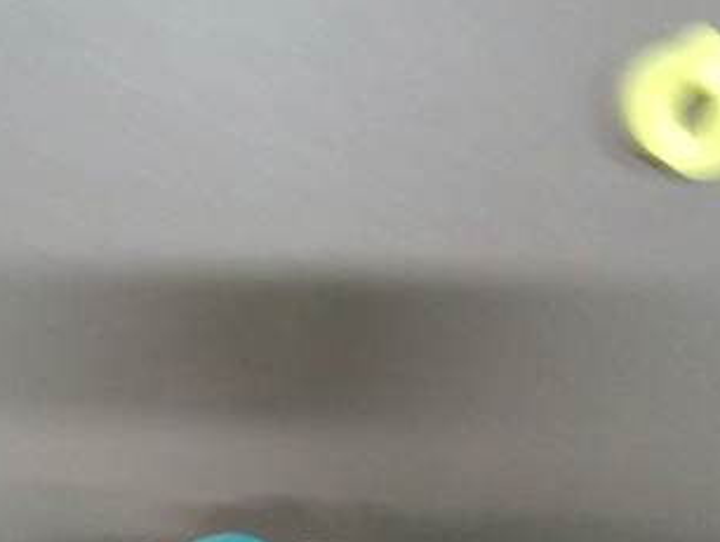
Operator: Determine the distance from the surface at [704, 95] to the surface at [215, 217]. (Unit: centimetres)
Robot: 10.7
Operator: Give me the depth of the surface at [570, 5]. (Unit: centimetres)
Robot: 19.4
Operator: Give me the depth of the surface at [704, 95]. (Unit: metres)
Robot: 0.198
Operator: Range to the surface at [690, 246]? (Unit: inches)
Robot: 8.0
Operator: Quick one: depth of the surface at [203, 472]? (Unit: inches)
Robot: 7.9
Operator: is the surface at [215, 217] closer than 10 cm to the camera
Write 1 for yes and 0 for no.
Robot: 0
